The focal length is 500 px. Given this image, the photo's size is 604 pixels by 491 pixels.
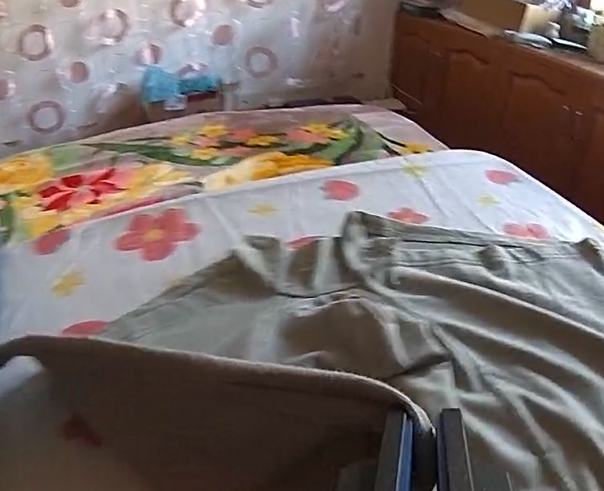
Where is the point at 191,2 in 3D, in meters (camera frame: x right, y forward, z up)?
(-0.454, 1.695, 0.905)

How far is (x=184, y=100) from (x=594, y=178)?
4.429ft

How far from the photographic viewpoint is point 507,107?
4.918ft

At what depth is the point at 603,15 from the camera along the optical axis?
139.6 centimetres

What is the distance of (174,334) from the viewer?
0.276 metres

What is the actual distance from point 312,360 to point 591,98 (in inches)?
51.59

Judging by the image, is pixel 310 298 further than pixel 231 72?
No

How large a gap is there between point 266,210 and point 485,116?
4.736 feet

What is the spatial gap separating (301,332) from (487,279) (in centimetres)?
12.9

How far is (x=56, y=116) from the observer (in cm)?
170.5

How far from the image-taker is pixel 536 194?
1.377 ft

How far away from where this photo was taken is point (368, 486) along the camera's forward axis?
0.276 feet

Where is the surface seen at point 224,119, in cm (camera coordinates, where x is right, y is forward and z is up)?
(-21.9, 132.8, 34.2)

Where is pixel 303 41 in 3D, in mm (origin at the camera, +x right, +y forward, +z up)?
(-29, 1885, 809)

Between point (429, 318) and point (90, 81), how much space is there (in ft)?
5.937

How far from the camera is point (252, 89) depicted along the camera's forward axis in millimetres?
1915

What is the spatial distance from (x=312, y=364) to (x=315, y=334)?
0.019 meters

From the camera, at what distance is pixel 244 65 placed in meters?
1.864

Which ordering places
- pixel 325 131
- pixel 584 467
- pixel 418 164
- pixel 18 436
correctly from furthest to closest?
pixel 325 131 > pixel 418 164 > pixel 18 436 > pixel 584 467

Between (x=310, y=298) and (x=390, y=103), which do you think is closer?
(x=310, y=298)

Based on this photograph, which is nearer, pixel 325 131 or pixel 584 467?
pixel 584 467

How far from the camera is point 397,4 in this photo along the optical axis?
1945 millimetres

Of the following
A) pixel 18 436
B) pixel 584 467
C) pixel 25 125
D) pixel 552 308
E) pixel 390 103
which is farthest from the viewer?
pixel 390 103
